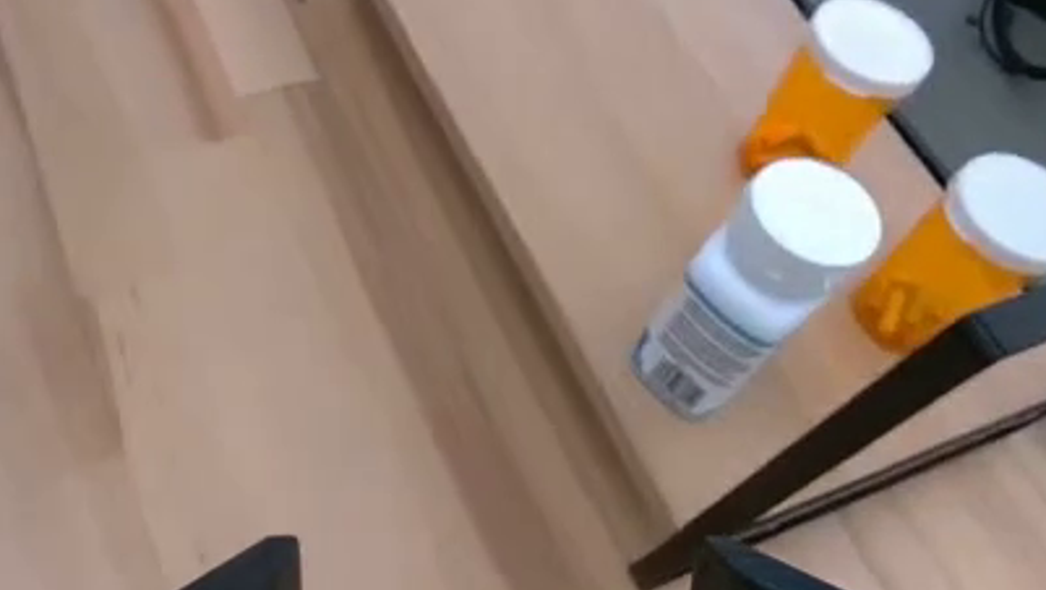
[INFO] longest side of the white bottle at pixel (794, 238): 3.6 in
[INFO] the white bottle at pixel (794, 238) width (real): 1.4 in
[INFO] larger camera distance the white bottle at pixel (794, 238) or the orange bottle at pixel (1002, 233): the orange bottle
